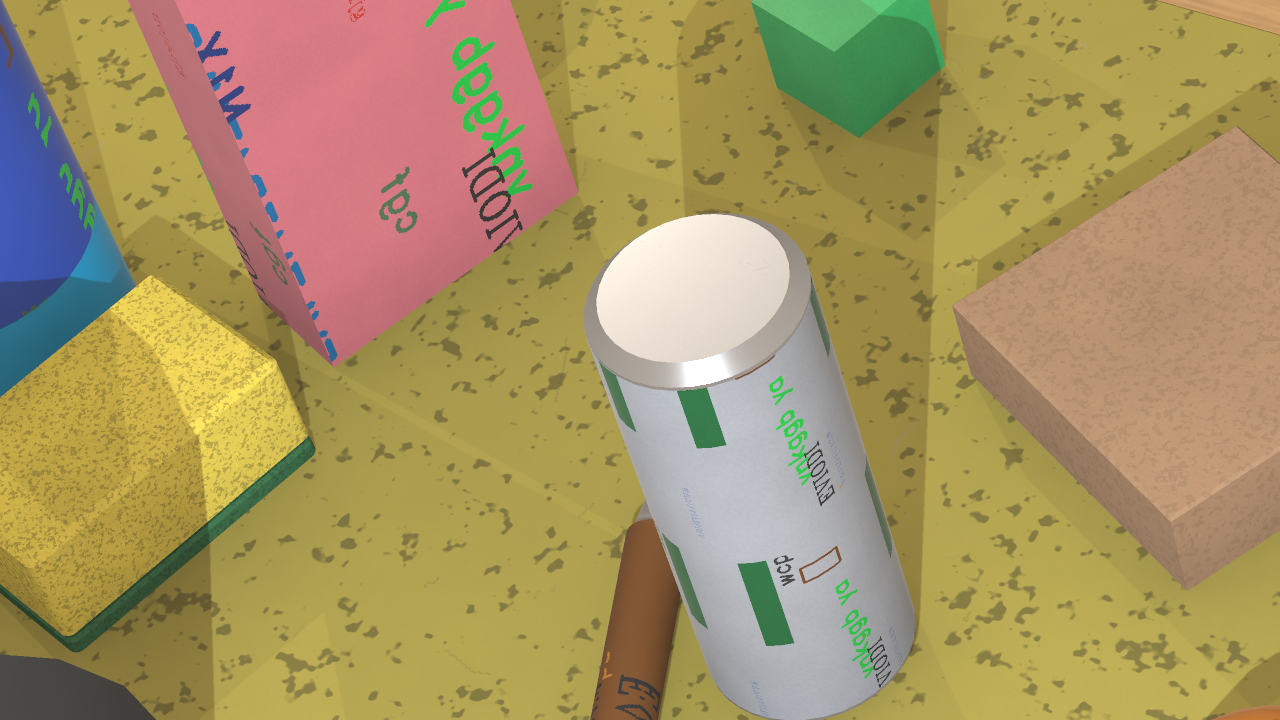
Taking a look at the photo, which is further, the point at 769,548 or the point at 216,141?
the point at 216,141

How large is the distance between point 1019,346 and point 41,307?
0.267 metres

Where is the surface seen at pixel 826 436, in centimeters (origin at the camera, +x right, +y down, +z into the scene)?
(4.3, 1.8, 104.2)

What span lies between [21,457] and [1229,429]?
0.313 meters

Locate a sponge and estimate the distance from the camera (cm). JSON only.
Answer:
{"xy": [135, 457], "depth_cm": 116.7}

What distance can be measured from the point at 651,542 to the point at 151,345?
0.151 meters

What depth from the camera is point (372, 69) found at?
1.176 metres

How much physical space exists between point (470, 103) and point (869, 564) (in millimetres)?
199

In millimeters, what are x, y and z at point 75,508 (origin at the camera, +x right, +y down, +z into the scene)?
(-145, 38, 1160)

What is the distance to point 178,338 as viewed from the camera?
1.192 meters

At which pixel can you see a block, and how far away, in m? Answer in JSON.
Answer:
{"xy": [850, 54], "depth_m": 1.217}

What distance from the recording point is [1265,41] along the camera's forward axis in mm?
1224

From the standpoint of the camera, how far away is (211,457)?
3.865 ft

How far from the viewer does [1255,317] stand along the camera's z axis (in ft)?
3.681

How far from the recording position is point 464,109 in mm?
1204

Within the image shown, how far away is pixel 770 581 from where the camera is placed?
1063 mm

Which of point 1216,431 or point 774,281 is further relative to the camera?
point 1216,431

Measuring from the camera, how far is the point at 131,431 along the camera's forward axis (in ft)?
3.850
